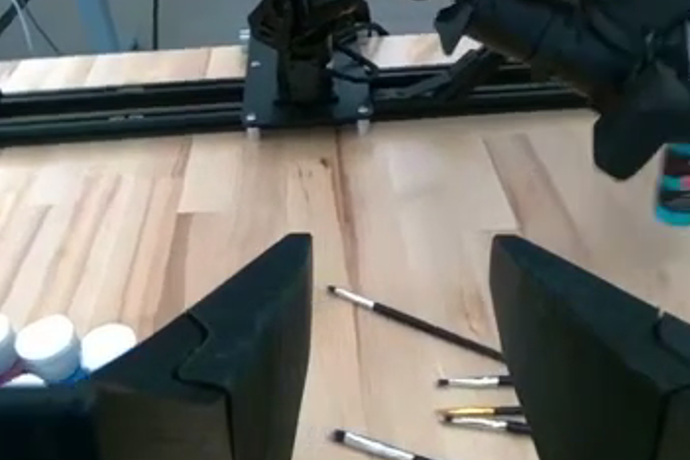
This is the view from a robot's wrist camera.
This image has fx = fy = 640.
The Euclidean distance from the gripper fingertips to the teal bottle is 40.9cm.
